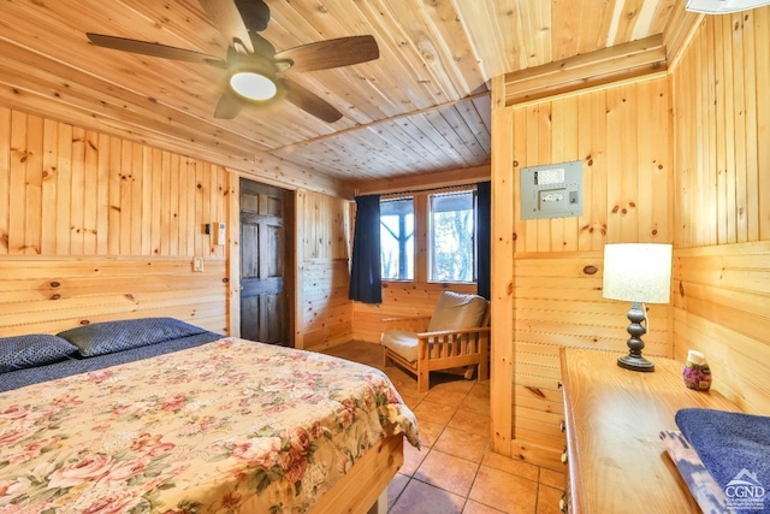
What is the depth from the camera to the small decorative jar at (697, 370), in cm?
104.8
